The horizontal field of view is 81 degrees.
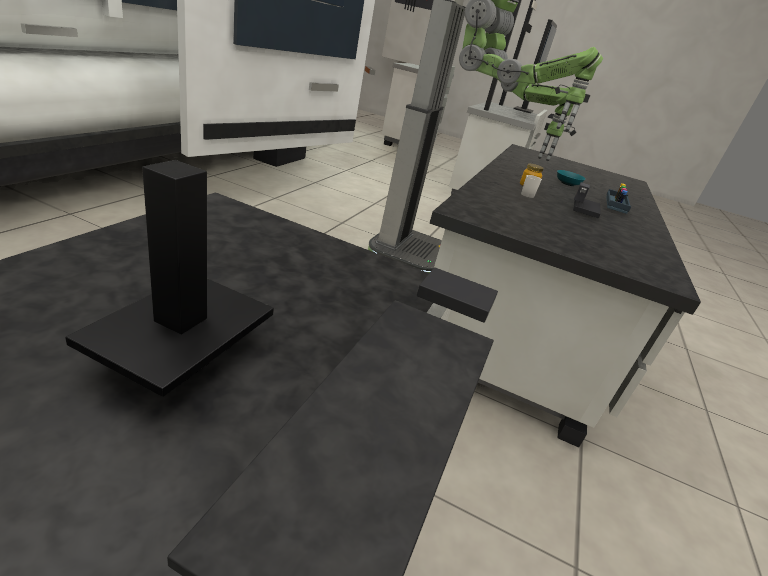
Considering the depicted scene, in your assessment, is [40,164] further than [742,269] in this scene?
No

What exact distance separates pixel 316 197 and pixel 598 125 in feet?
15.567

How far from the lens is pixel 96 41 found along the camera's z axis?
107.23 inches

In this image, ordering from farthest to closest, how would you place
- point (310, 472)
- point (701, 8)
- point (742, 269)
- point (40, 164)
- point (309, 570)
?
point (701, 8), point (742, 269), point (40, 164), point (310, 472), point (309, 570)

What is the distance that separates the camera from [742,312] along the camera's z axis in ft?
11.136

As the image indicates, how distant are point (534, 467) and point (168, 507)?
5.074 feet

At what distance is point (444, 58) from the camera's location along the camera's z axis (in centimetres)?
210.4

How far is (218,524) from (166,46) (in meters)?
3.652

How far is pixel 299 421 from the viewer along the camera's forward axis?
0.511 m

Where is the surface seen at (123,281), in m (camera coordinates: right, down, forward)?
(-0.452, -0.011, 0.779)

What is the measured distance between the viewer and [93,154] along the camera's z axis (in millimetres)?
2740

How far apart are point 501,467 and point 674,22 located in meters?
6.437

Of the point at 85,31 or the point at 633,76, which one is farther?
the point at 633,76

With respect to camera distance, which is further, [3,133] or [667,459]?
[3,133]

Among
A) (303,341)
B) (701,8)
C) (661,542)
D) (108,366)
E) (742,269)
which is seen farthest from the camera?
(701,8)

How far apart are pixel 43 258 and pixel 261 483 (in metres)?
0.644

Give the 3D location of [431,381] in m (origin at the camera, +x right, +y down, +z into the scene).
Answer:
(0.065, 0.128, 0.615)

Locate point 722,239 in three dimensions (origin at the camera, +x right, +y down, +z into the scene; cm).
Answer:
(383.6, -55.0, 508.2)

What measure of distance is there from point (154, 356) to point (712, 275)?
15.355 feet

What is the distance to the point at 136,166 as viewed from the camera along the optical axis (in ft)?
11.462

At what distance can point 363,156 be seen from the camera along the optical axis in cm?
508.1

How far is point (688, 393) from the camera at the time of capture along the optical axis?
7.658 feet

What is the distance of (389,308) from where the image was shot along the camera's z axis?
0.752 metres
